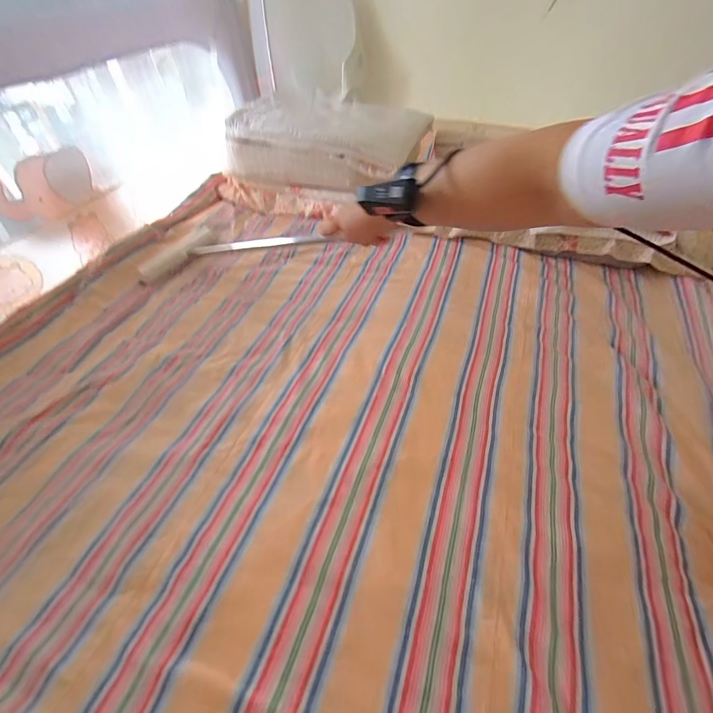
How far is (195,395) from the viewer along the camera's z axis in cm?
66.8

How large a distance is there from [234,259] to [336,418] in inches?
23.80

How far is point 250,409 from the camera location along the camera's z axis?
629 millimetres

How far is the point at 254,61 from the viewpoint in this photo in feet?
4.939

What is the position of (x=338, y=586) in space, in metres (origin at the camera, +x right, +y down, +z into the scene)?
(-0.023, 0.293, 0.447)

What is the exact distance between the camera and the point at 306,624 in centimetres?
42.3

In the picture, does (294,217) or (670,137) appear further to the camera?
(294,217)

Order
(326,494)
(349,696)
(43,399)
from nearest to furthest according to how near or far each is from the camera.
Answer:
(349,696) → (326,494) → (43,399)

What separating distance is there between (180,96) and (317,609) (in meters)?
1.500

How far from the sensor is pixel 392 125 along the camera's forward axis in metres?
1.013

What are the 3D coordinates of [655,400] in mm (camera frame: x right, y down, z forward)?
(545, 80, 641)

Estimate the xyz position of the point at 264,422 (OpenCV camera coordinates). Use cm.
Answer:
(-15.8, 11.4, 60.6)

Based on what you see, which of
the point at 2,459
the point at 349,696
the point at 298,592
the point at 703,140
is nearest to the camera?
the point at 703,140

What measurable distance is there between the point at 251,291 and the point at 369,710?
2.543ft

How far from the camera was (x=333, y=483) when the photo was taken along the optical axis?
52.4 centimetres

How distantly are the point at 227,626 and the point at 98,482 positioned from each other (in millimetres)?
304

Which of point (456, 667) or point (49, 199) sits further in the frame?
point (49, 199)

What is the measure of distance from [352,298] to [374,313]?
7.2 cm

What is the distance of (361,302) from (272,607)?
60.4 centimetres

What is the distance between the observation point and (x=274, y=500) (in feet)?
1.671

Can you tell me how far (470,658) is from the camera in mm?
395

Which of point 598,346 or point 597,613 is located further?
point 598,346

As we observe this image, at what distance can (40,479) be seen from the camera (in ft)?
1.869
